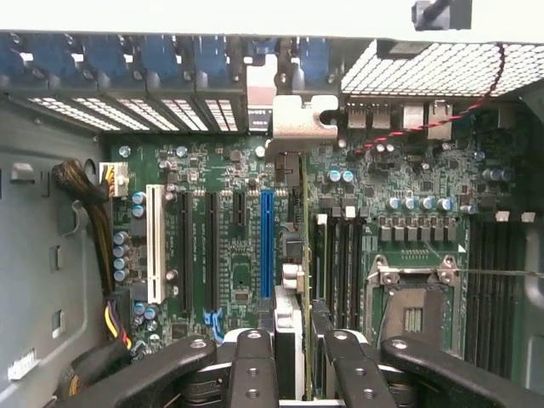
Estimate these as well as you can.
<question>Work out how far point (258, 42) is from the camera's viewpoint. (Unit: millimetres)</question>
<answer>131 millimetres</answer>
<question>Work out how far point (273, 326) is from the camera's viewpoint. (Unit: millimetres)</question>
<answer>129 millimetres</answer>
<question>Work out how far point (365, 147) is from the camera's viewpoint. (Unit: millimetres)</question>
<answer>230 millimetres</answer>
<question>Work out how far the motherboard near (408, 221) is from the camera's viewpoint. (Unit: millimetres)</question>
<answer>259 millimetres</answer>
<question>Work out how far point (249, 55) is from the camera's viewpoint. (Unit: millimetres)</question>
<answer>139 millimetres</answer>
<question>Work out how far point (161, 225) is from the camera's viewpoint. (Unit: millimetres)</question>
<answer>242 millimetres</answer>
